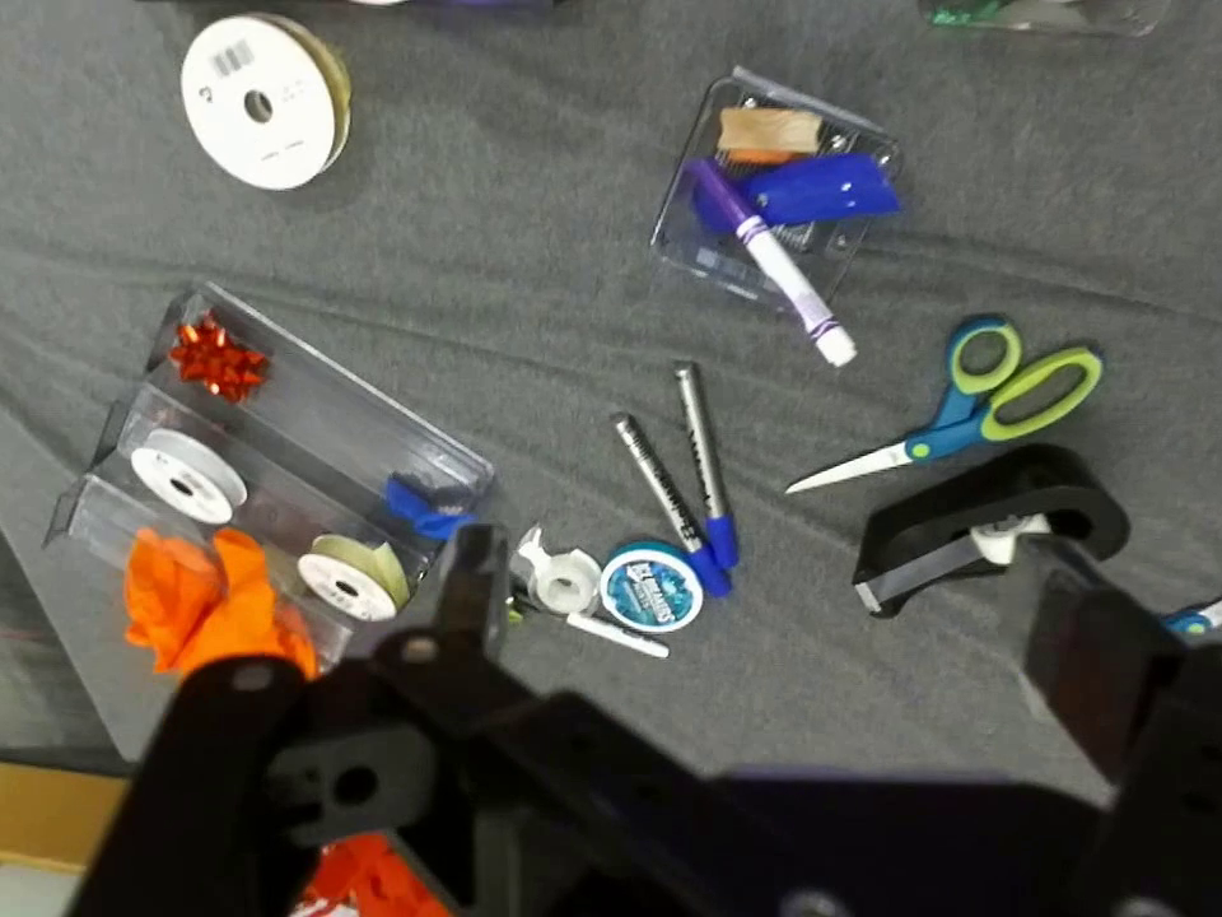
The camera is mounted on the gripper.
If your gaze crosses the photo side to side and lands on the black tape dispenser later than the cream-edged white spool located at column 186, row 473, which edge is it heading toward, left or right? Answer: right
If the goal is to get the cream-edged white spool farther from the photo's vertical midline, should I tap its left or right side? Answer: right
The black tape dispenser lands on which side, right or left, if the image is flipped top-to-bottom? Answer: right
